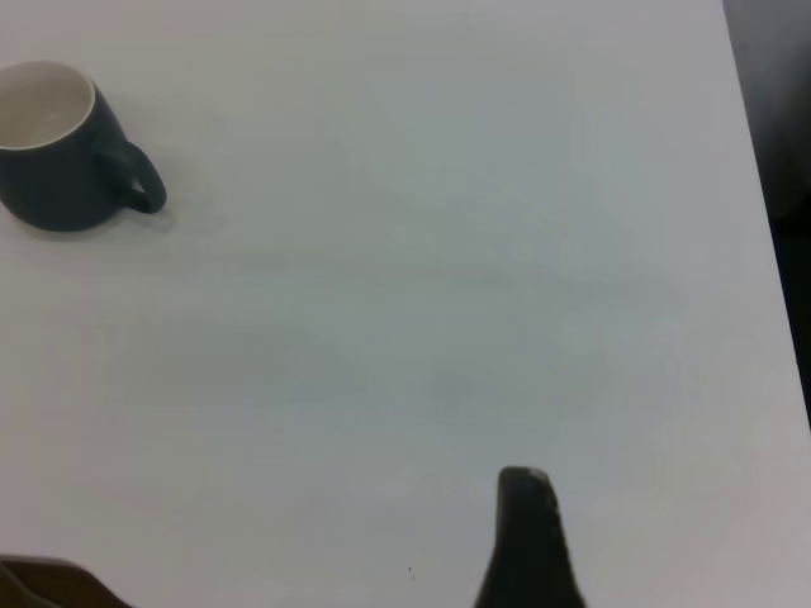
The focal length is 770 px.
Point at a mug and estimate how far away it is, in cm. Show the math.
Pixel: (71, 170)
Opposite edges: (83, 72), (83, 228)
Apparent size = 228 - 72 = 156 px
True size ≈ 11.0 cm
Distance = focal length · true size / apparent size = 770 · 11.0 / 156 = 54.3 cm
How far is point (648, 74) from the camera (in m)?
0.64
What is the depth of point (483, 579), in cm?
44.8
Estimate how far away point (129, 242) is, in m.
0.56
